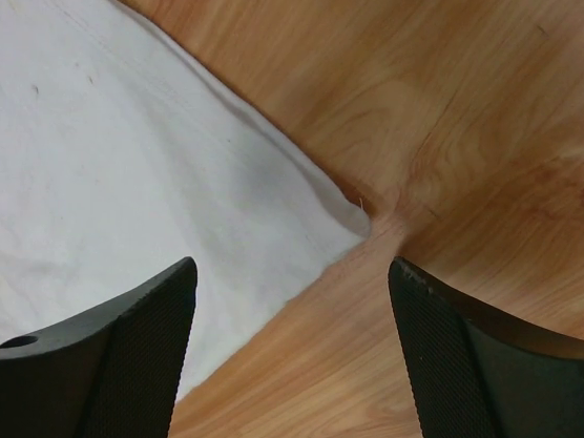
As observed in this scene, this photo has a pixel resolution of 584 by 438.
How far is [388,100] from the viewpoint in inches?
4.78

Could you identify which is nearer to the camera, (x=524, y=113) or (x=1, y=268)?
(x=524, y=113)

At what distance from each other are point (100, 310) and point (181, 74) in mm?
90

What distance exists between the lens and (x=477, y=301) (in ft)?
0.330

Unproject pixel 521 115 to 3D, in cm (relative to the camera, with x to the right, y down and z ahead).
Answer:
(6.2, -2.8, 10.8)

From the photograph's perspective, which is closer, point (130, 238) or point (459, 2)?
point (459, 2)

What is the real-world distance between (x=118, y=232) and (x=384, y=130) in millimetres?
152

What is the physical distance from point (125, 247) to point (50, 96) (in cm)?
8.1

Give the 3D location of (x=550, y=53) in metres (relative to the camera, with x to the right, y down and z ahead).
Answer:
(0.064, -0.041, 0.099)

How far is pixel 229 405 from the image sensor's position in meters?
0.257

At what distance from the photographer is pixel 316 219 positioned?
0.506 feet

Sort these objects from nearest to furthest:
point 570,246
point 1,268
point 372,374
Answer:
1. point 570,246
2. point 372,374
3. point 1,268

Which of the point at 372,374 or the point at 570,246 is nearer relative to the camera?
the point at 570,246

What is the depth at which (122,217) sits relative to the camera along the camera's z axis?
0.206 m

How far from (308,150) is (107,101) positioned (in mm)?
91

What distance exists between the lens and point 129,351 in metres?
0.091

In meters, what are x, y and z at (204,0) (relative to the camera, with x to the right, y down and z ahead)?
(-0.028, -0.071, 0.130)

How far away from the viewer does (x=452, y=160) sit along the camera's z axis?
12.2 centimetres

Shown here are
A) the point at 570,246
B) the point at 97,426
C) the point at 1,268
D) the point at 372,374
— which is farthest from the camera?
the point at 1,268

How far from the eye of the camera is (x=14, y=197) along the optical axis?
24.1 centimetres

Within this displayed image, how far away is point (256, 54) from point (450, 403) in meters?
0.115

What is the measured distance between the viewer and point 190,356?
0.807ft
